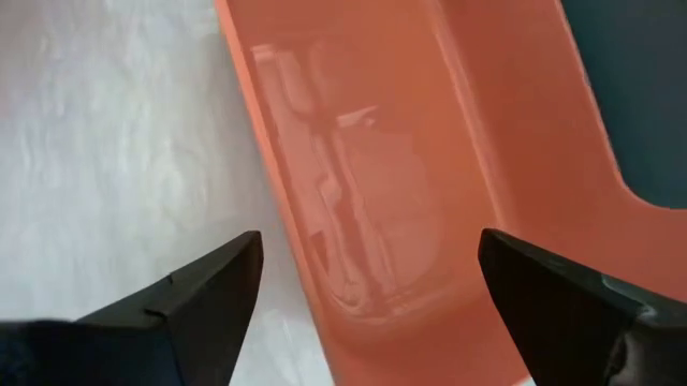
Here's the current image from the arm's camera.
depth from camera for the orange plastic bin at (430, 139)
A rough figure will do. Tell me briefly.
I'd say 23cm.
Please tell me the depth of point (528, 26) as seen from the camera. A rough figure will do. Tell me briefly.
Roughly 19cm from the viewpoint.
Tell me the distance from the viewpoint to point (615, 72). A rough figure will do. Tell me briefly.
19cm from the camera.
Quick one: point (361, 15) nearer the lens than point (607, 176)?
no
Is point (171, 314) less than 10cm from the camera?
yes
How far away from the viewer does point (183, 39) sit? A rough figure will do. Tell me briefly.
About 20cm.
